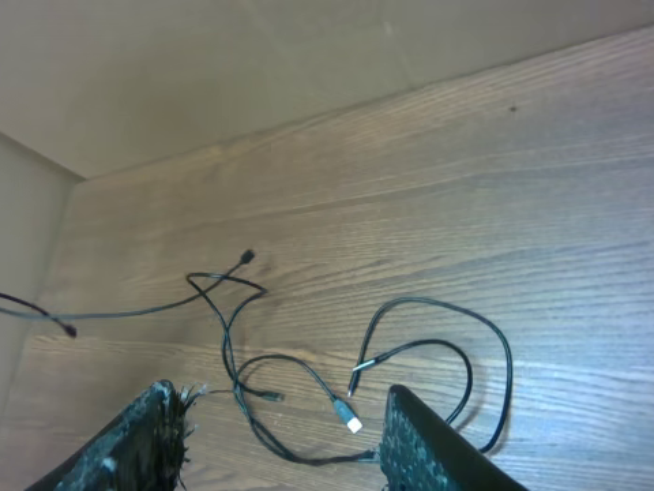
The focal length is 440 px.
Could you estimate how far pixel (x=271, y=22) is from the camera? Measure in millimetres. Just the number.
554
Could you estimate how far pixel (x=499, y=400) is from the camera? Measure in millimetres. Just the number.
462
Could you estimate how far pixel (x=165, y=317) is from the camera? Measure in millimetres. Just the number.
734
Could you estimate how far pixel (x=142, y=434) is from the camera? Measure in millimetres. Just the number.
70
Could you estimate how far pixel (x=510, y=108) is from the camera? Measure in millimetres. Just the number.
566
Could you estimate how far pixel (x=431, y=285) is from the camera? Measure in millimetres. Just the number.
536
